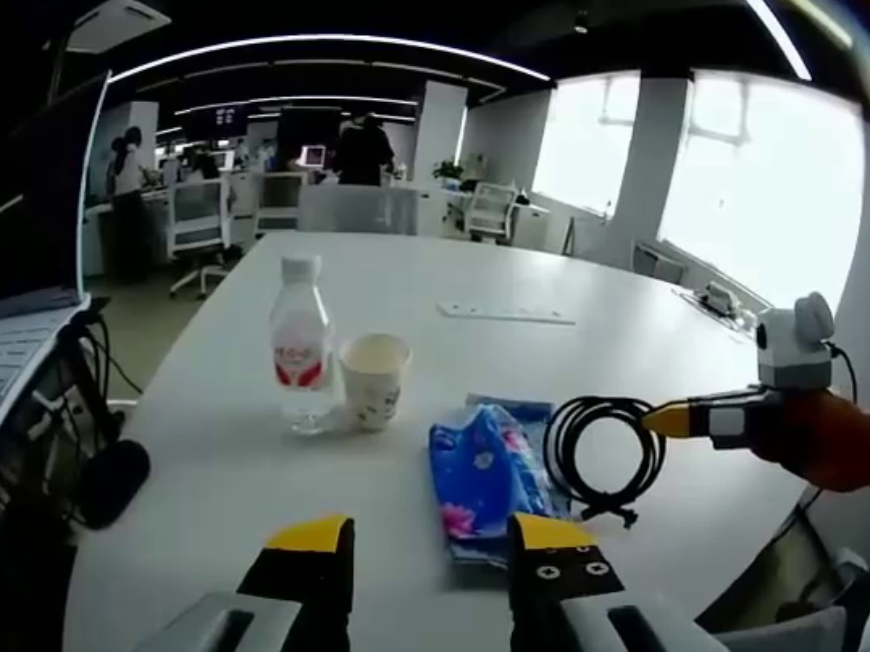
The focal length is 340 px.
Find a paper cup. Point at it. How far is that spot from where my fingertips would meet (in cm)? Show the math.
Where the fingertips would meet: at (424, 502), depth ~ 12.4 cm
Paper cup: at (373, 360), depth ~ 32.8 cm
Forward = object depth - fingertip depth = 32.8 - 12.4 = 20.4 cm
Right of the fingertips ~ -5.3 cm
Down from the fingertips ~ -6.0 cm
Straight-line distance = sqrt(forward**2 + right**2 + down**2) = sqrt(20.4**2 + (-5.3)**2 + (-6.0)**2) = 21.9 cm
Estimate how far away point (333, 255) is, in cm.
79.3
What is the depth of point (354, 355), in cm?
32.1
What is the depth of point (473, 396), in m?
0.376
